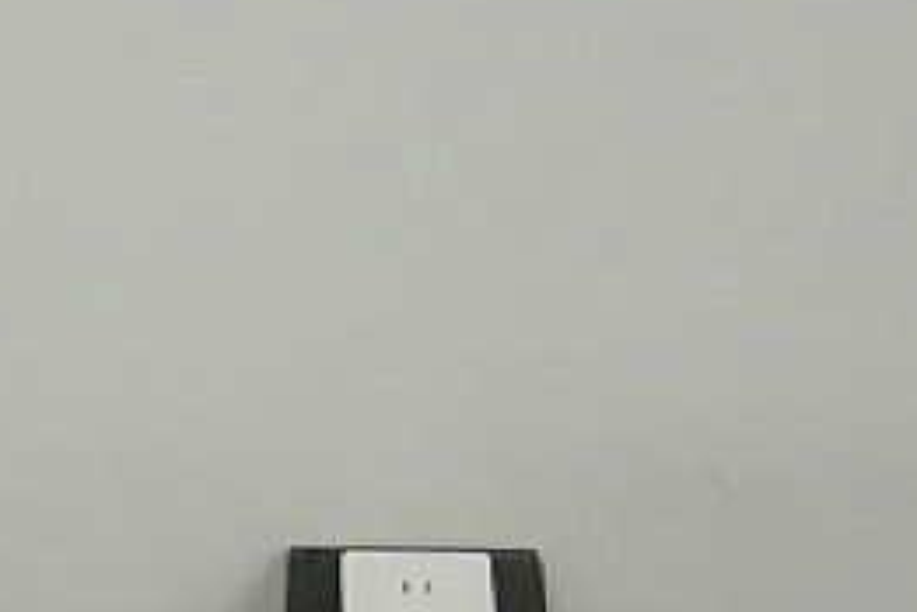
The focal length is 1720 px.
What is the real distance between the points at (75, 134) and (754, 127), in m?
0.355
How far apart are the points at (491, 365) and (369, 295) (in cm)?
8.0
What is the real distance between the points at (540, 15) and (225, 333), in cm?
23.5
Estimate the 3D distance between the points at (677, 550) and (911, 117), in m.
0.266
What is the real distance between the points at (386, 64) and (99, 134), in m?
0.153
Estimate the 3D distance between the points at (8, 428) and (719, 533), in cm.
41.2
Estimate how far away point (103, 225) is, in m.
0.923
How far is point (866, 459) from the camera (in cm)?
98.1
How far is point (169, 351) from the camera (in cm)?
95.3
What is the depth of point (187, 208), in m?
0.920
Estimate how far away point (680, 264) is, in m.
0.925
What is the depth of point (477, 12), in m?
0.875
